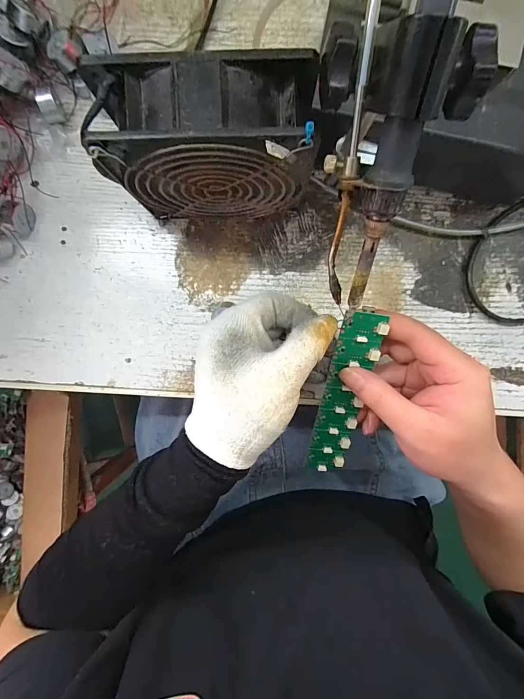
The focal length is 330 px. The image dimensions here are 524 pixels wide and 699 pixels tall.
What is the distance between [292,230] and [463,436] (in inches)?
7.93

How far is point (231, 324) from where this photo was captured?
0.21m

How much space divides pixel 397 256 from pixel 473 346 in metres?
0.10

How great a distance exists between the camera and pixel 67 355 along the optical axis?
287mm

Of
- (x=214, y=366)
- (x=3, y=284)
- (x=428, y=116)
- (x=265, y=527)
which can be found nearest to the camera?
(x=428, y=116)

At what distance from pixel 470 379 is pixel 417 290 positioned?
107 mm

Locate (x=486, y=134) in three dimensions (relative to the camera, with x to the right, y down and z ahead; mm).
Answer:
(144, -138, 212)

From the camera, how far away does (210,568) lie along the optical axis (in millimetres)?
321

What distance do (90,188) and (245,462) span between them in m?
0.26

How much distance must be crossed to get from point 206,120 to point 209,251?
0.416 feet

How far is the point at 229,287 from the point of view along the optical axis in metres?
0.28

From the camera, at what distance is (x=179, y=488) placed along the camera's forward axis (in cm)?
21.6

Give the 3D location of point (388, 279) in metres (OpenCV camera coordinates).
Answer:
(0.109, -0.060, 0.285)

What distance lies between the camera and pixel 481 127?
211mm

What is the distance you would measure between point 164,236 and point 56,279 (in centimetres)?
10.1

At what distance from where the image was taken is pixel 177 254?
283mm

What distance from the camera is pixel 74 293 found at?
284mm

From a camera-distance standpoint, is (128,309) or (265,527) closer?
(128,309)

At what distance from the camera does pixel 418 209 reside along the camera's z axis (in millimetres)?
282

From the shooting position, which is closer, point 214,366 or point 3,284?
point 214,366

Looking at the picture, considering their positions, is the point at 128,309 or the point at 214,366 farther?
the point at 128,309

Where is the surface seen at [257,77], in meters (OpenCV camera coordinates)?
(-0.002, -0.139, 0.168)

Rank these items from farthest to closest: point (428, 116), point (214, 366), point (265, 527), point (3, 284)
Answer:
point (265, 527), point (3, 284), point (214, 366), point (428, 116)
